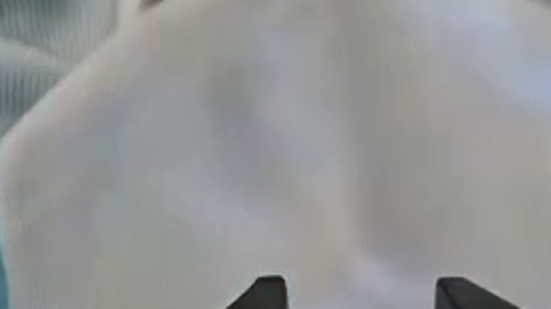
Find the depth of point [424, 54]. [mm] 140 mm
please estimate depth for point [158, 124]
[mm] 136 mm
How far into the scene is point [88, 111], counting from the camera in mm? 133 mm
